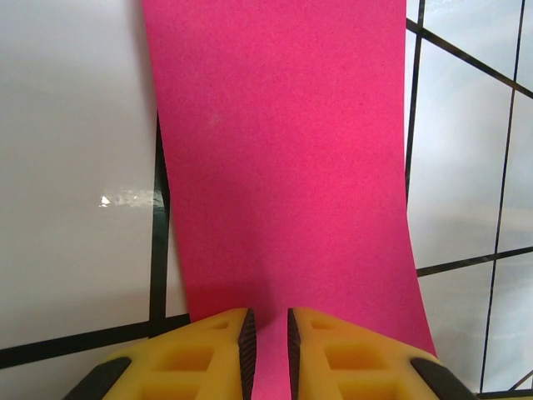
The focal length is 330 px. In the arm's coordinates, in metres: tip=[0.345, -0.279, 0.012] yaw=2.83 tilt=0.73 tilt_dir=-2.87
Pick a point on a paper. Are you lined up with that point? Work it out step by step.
Paper: pixel (283, 167)
Where the gripper would land if lowered vertically: (264, 318)
Offset right in the picture ≈ 0.007 m
Offset up in the picture ≈ 0.044 m
Picture right, in the arm's axes = (cos(yaw), sin(yaw)) = (cos(2.83), sin(2.83)) = (-0.952, 0.307)
Picture up, in the arm's axes = (-sin(yaw), cos(yaw)) = (-0.307, -0.952)
Move = offset right × picture right + offset up × picture up = 0.007 × (-0.952, 0.307) + 0.044 × (-0.307, -0.952) = (-0.020, -0.040) m
New position = tip + move = (0.345, -0.279) + (-0.020, -0.040) = (0.325, -0.319) m
Distance to move = √((-0.020)² + (-0.040)²) = 0.045 m
Lined up (within 0.02 m)? 0.045 ≥ 0.02, so no
